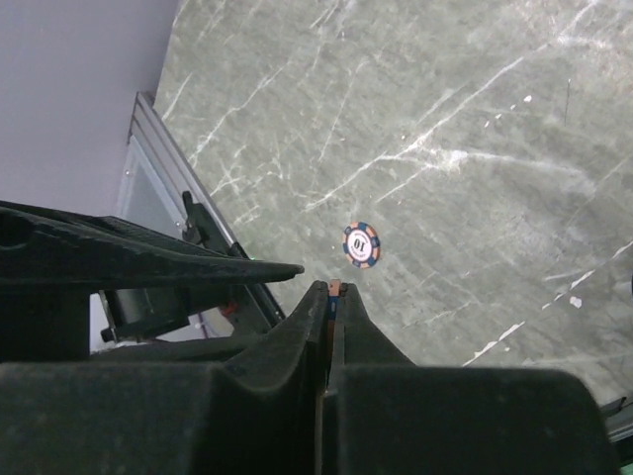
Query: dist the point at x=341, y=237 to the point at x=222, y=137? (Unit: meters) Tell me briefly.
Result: ~0.207 m
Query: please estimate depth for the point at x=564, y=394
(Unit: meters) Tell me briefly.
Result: Approximately 0.031 m.
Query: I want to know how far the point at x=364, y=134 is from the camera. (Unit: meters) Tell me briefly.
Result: It's 0.348 m away.
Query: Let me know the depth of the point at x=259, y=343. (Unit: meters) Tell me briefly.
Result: About 0.091 m from the camera.
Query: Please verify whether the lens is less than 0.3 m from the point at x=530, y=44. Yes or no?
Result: yes
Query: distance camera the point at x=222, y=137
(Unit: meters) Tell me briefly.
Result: Depth: 0.502 m.
